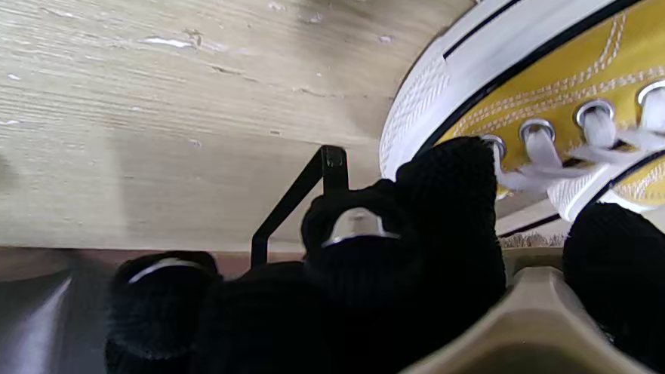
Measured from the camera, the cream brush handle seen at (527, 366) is 0.069 meters away.
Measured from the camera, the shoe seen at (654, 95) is 0.112 meters away.
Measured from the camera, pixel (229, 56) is 0.162 meters away.
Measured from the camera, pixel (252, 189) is 0.285 meters away.
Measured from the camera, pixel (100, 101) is 0.183 meters away.
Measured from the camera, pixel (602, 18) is 0.107 meters away.
